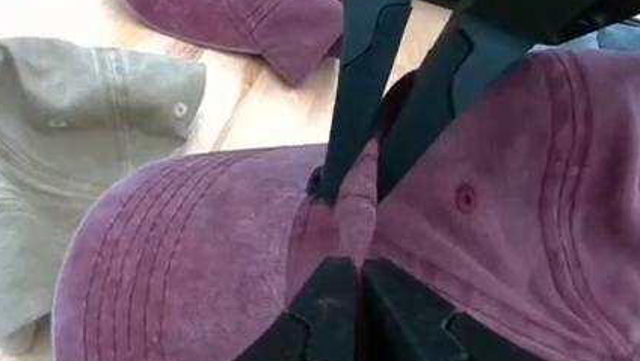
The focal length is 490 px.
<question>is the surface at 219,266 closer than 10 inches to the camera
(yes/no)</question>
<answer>yes</answer>
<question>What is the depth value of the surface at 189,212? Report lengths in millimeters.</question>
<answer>In camera coordinates, the surface at 189,212 has a depth of 137 millimeters.</answer>
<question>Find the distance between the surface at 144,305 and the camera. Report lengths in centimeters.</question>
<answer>The depth of the surface at 144,305 is 12.6 centimeters.</answer>
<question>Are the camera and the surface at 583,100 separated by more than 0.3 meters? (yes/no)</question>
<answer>no</answer>
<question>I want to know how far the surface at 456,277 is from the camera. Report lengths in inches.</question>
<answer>Looking through the camera, the surface at 456,277 is about 5.3 inches away.</answer>
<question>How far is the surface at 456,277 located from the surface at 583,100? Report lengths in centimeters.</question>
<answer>The surface at 456,277 and the surface at 583,100 are 6.1 centimeters apart.</answer>
